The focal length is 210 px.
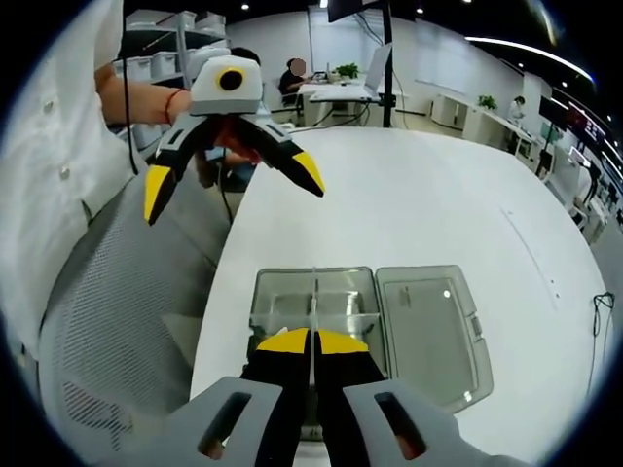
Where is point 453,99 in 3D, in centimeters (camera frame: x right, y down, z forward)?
(284.1, -278.5, 268.9)

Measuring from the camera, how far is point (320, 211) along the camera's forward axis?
33.2cm

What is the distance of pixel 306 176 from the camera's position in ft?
0.613

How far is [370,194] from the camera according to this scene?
359mm

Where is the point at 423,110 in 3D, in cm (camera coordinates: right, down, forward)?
(262.2, -299.0, 361.1)

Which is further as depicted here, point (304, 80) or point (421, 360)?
point (304, 80)

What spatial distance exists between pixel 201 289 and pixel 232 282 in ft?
0.201

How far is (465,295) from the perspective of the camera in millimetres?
178

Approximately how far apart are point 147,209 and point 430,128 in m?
4.258

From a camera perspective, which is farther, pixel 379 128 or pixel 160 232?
pixel 379 128

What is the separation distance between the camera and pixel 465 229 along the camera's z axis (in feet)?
0.932

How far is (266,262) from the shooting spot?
0.268m

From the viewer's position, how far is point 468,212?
0.314 metres

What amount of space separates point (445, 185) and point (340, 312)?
0.369 metres

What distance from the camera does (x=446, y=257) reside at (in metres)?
0.250

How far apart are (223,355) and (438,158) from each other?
0.648m

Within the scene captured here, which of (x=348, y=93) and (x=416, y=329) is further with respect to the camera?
(x=348, y=93)
